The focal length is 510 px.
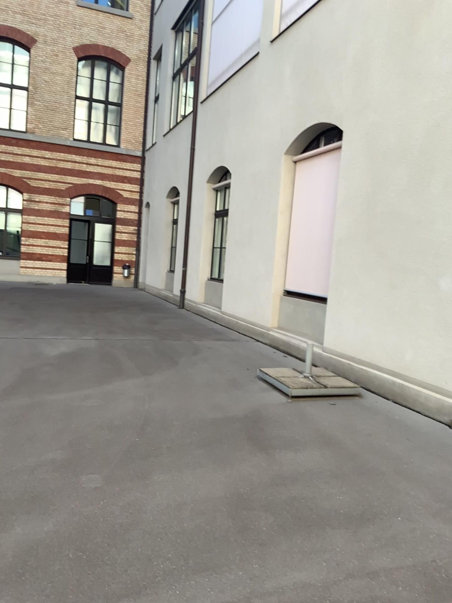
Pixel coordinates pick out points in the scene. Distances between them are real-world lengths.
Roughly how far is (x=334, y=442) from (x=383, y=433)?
569 millimetres

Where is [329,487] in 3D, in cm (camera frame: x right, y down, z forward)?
(65, 119, 321)

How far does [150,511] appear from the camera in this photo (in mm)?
2770

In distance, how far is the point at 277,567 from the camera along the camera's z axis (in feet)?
7.70

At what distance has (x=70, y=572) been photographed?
2.23m

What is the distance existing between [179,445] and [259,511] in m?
1.06

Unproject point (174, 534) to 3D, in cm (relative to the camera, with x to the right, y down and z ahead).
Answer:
(-27, 119, 256)

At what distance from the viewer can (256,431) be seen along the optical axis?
4164mm

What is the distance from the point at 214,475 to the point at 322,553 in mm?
975

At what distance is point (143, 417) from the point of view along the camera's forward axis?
14.2 ft

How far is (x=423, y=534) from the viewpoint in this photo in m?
2.72

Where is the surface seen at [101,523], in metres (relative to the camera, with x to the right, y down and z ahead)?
(-0.65, 1.16, 2.63)

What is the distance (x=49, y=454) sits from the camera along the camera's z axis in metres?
3.47

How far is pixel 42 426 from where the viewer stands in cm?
397

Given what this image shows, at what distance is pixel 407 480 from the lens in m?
3.39
